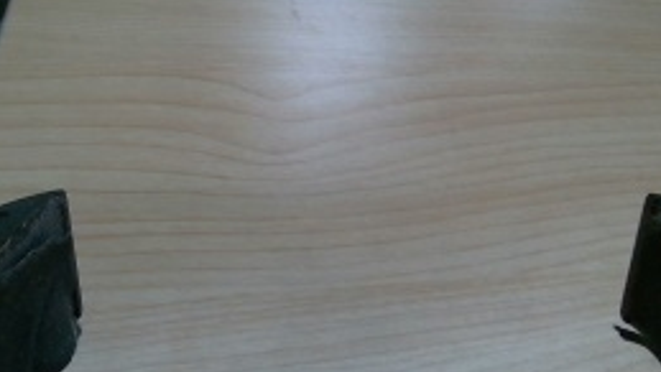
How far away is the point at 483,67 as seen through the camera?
0.711 ft

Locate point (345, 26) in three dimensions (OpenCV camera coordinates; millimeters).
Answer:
(5, -62, 219)

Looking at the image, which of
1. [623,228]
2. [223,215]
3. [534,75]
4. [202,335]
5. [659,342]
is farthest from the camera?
[534,75]

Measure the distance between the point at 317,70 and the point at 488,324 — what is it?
0.343 ft

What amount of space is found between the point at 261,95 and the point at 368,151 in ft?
0.134

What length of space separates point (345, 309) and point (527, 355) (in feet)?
0.151

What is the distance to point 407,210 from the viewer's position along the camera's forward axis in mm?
162

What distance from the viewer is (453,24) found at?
23.3cm

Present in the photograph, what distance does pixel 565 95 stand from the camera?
0.214 m

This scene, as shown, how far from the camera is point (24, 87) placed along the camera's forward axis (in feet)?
0.549

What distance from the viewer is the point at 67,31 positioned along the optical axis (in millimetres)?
189

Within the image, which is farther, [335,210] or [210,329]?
[335,210]

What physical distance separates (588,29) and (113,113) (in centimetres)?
20.2

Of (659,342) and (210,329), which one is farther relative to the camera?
(210,329)

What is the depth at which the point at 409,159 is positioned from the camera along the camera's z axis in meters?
0.176

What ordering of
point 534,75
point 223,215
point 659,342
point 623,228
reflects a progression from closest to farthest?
1. point 659,342
2. point 223,215
3. point 623,228
4. point 534,75

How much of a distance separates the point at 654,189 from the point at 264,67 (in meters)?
0.136

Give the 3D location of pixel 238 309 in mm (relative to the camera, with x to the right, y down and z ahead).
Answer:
(-22, 30, 132)

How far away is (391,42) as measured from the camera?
0.218m

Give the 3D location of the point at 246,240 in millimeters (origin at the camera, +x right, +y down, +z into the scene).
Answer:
(-23, 15, 145)

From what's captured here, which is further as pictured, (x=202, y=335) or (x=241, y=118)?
(x=241, y=118)

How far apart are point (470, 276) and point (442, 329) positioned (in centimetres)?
2.0

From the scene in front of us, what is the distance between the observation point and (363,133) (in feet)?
0.593
